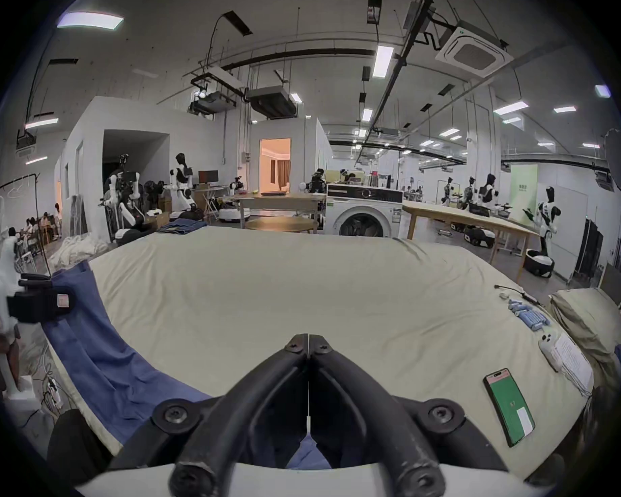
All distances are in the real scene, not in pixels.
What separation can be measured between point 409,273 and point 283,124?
6613mm

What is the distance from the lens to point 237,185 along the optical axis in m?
3.63

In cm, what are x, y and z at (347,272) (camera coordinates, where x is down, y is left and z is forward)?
(7.7, -12.1, 61.4)

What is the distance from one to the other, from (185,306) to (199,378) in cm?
21.9

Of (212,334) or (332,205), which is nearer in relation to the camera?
(212,334)

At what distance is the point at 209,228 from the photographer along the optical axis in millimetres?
1123

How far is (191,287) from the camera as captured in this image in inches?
18.52

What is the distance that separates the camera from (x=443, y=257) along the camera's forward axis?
767 mm

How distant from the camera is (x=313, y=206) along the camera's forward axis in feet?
5.08

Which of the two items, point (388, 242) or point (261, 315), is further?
point (388, 242)

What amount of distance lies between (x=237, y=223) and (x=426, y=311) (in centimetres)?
398.0

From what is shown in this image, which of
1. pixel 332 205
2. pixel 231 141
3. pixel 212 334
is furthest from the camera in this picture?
pixel 231 141

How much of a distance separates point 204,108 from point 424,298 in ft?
22.28

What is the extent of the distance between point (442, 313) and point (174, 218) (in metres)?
4.10

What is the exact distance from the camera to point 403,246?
0.88 metres

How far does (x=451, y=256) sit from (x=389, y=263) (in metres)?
0.40

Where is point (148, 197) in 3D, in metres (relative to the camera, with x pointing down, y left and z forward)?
(-1.227, 3.778, 3.332)

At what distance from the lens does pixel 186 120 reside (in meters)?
3.81

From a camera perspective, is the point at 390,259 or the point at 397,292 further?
the point at 390,259

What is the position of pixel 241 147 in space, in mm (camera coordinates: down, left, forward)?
(-3327, 2236, 5470)

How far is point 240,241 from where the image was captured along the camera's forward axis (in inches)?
35.16

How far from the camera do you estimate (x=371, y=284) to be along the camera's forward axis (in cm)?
54.5

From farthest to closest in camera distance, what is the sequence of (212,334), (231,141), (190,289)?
(231,141) → (190,289) → (212,334)
